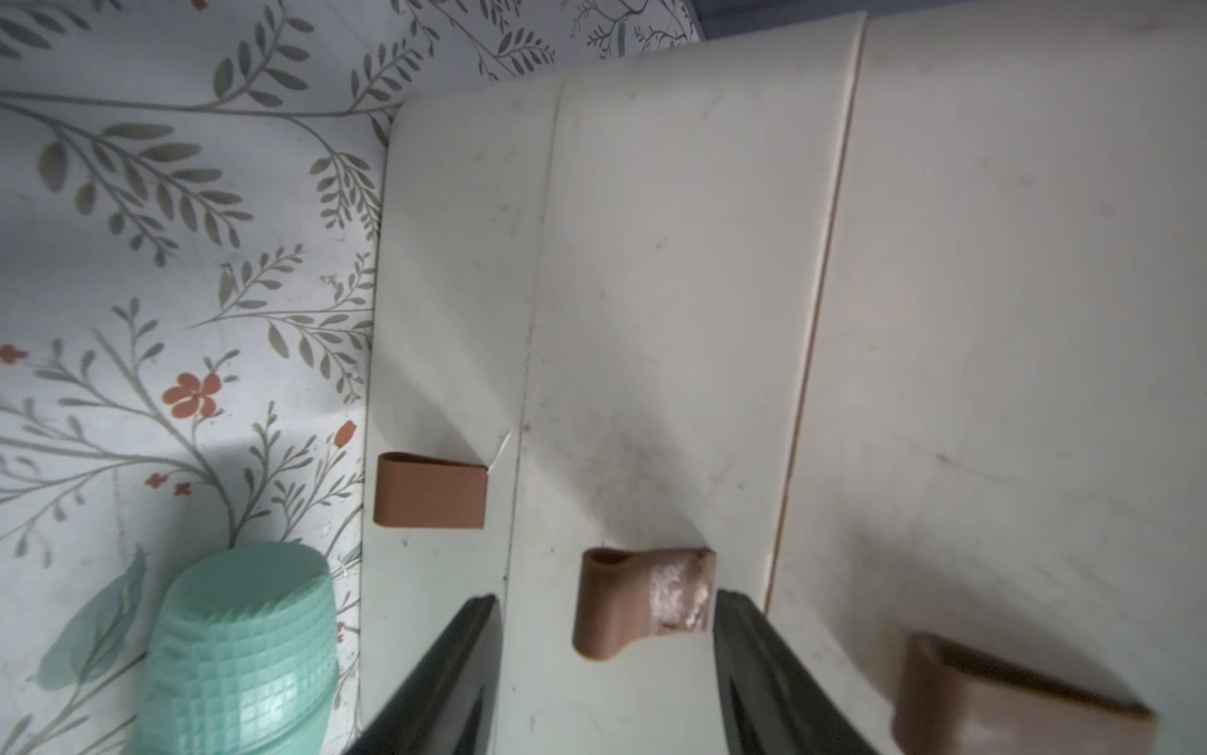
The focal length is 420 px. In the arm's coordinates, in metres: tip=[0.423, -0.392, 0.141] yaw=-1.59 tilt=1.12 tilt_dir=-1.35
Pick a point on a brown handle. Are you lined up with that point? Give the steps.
Brown handle: pixel (640, 603)
Spot straight below the gripper: (602, 615)
Error right in the picture ≈ 0.007 m
Error up in the picture ≈ 0.000 m
Picture right, in the arm's axes = (cos(yaw), sin(yaw)) = (cos(-1.59), sin(-1.59)) = (-0.019, -1.000)
Picture up, in the arm's axes = (-sin(yaw), cos(yaw)) = (1.000, -0.019)
Move = error right × picture right + error up × picture up = 0.007 × (-0.019, -1.000) + 0.000 × (1.000, -0.019) = (0.000, -0.007) m
Target = tip + move = (0.423, -0.392) + (0.000, -0.007) = (0.423, -0.399) m
Length of the move = √(0.000² + (-0.007)²) = 0.007 m
Lined up (within 0.02 m)? 0.007 < 0.02, so yes
